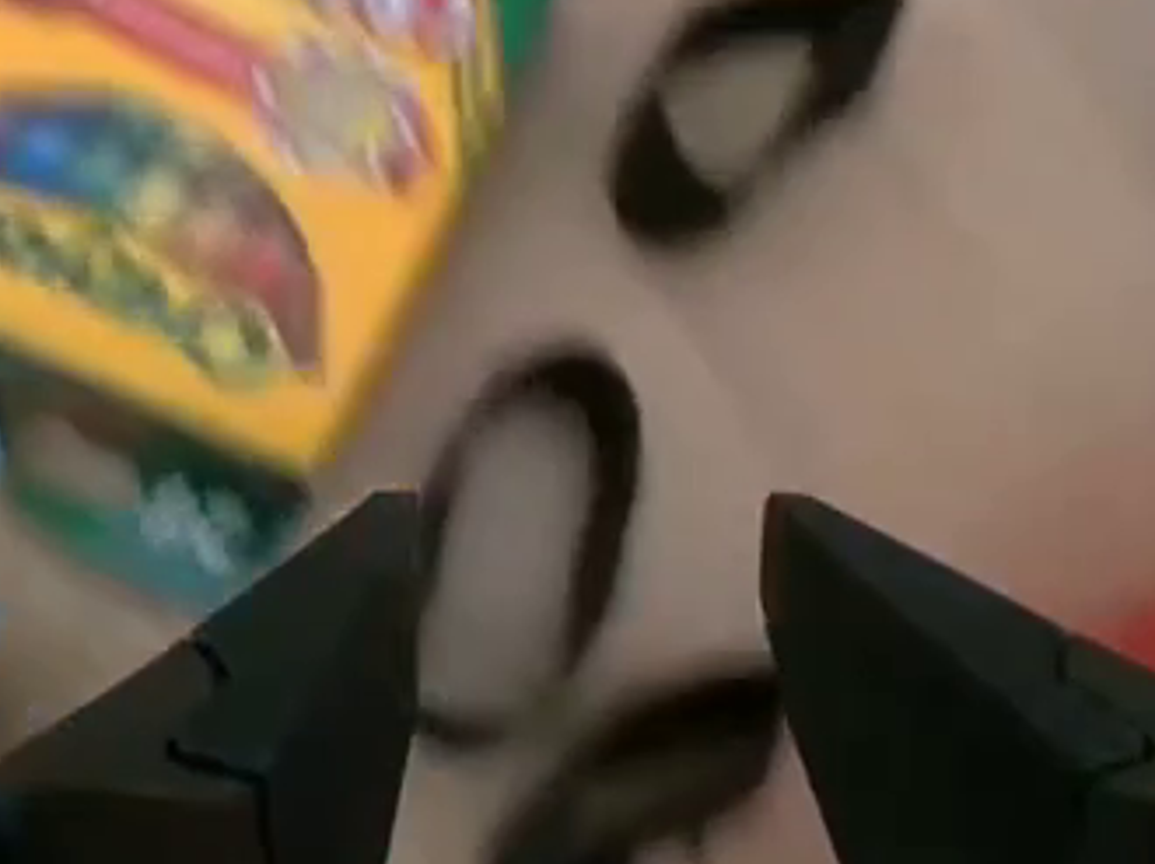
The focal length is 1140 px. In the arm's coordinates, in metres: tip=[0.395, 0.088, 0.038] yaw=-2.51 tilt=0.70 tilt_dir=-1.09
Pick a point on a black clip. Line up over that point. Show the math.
Black clip: pixel (540, 533)
Going straight down, the gripper lands at: (521, 607)
Offset right in the image ≈ 0.003 m
Offset up in the image ≈ 0.011 m
Image right, in the arm's axes = (cos(yaw), sin(yaw)) = (cos(-2.51), sin(-2.51)) = (-0.807, -0.590)
Image up, in the arm's axes = (-sin(yaw), cos(yaw)) = (0.590, -0.807)
Move = offset right * image right + offset up * image up = 0.003 * (-0.807, -0.590) + 0.011 * (0.590, -0.807) = (0.004, -0.011) m
New position = tip + move = (0.395, 0.088) + (0.004, -0.011) = (0.399, 0.077) m
Length of the move = sqrt(0.004^2 + (-0.011)^2) = 0.012 m
Lined up to begin with (within 0.02 m)? 0.012 < 0.02, so yes
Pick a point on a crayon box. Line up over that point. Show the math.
Crayon box: pixel (173, 145)
Going straight down, the gripper lands at: (521, 607)
Offset right in the image ≈ -0.049 m
Offset up in the image ≈ 0.053 m
Image right, in the arm's axes = (cos(yaw), sin(yaw)) = (cos(-2.51), sin(-2.51)) = (-0.807, -0.590)
Image up, in the arm's axes = (-sin(yaw), cos(yaw)) = (0.590, -0.807)
Move = offset right * image right + offset up * image up = -0.049 * (-0.807, -0.590) + 0.053 * (0.590, -0.807) = (0.071, -0.014) m
New position = tip + move = (0.395, 0.088) + (0.071, -0.014) = (0.466, 0.074) m
Length of the move = sqrt(0.071^2 + (-0.014)^2) = 0.072 m
Lined up to begin with (within 0.02 m)? 0.072 >= 0.02, so no
